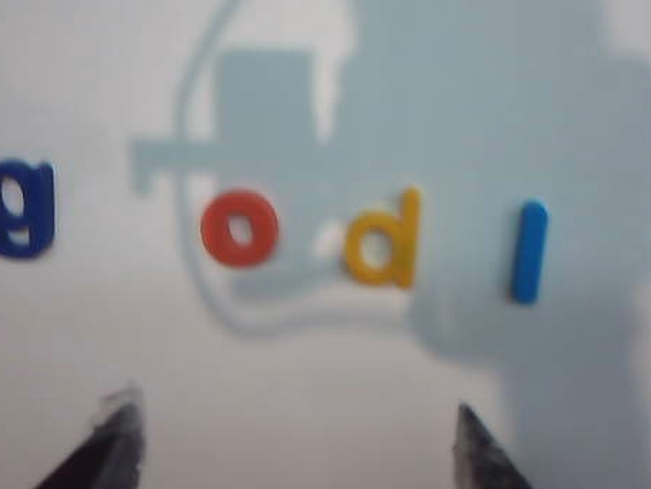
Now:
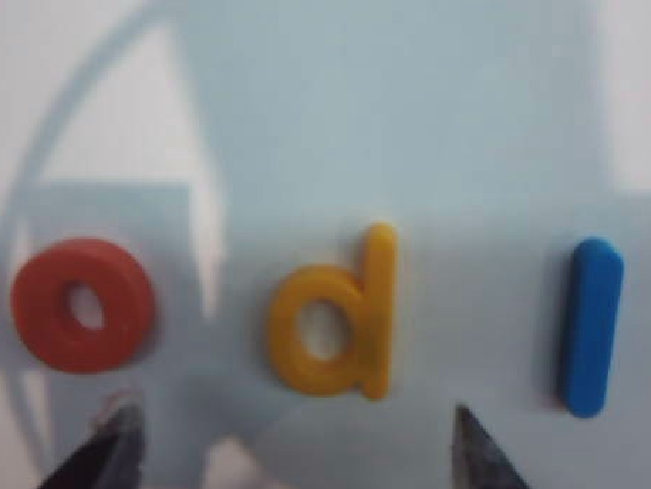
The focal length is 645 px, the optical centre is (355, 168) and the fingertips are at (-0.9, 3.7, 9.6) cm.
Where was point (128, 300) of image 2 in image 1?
[266, 226]
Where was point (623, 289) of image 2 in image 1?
[549, 230]
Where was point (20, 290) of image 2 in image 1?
[206, 217]
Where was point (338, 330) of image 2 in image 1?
[385, 248]
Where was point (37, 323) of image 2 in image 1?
[213, 236]
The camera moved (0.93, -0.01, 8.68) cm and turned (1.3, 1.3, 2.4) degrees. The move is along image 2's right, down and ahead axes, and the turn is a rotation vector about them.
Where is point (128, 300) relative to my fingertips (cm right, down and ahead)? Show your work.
Match in image 1: (266, 226)
Lens distortion: small
Corrected for the turn = (266, 226) rotated by (-1.3, -1.3, -2.4) degrees = (254, 245)
Disparity in x = 254 - 128 = 126 px
Pixels from centre = 254 - 355 = -101 px
Depth = (focal length * move right - pixels from centre * move ahead) / disparity = (645 * 0.93 - (-101) * 8.68) / 126 = (599.85 - (-876.68)) / 126 = 1476.53 / 126 = 11.7 cm
Right of the camera = (x - centre x) * depth / focal length = (128 - 355) * 11.7 / 645 = -4.1 cm
Down from the camera = (y - centre y) * depth / focal length = (300 - 168) * 11.7 / 645 = 2.4 cm
Offset = (right, down, depth) - fingertips = (-4.1, 2.4, 11.7) - (-0.9, 3.7, 9.6) = (-3.2, -1.3, 2.1) cm
Between the fingers? no
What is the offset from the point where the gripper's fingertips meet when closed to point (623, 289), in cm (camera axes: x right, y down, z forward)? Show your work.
Match in image 1: (549, 230)
Lens distortion: small
Corrected for the turn = (549, 230) rotated by (-1.3, -1.3, -2.4) degrees = (536, 236)
Disparity in x = 536 - 623 = -87 px
Pixels from centre = 536 - 355 = 181 px
Depth = (focal length * move right - pixels from centre * move ahead) / disparity = (645 * 0.93 - 181 * 8.68) / (-87) = (599.85 - 1571.08) / (-87) = -971.23 / (-87) = 11.2 cm
Right of the camera = (x - centre x) * depth / focal length = (623 - 355) * 11.2 / 645 = 4.7 cm
Down from the camera = (y - centre y) * depth / focal length = (289 - 168) * 11.2 / 645 = 2.1 cm
Offset = (right, down, depth) - fingertips = (4.7, 2.1, 11.2) - (-0.9, 3.7, 9.6) = (5.6, -1.6, 1.6) cm
Between the fingers? no
